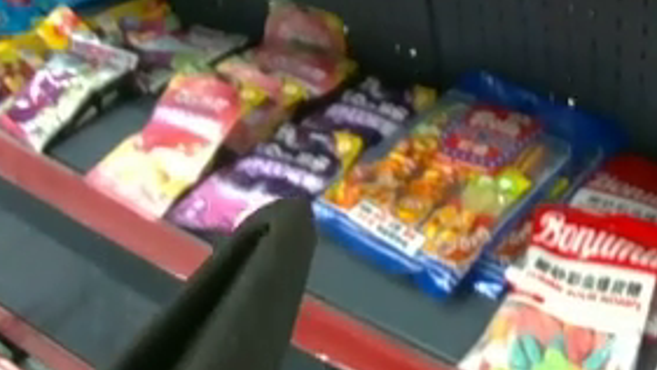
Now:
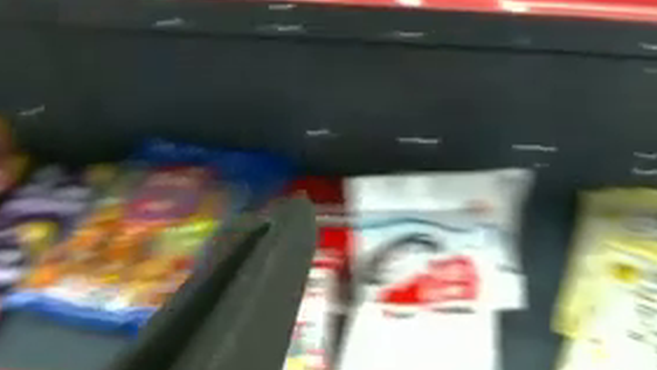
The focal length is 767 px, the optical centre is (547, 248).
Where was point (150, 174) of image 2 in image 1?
[473, 110]
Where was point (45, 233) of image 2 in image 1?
[355, 147]
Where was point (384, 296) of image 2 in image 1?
out of view
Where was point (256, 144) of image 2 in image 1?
[590, 104]
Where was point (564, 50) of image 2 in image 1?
out of view
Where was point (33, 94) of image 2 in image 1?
[382, 1]
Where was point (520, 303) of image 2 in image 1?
out of view
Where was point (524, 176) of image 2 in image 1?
out of view
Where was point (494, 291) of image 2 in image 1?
out of view
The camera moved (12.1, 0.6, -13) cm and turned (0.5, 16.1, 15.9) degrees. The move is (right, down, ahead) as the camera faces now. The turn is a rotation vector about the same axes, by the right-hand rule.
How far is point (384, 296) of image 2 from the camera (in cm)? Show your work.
Match in image 1: out of view, so can't triangulate
Depth ≈ 66.5 cm
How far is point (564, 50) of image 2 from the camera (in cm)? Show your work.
Match in image 1: out of view, so can't triangulate
Depth ≈ 70.0 cm
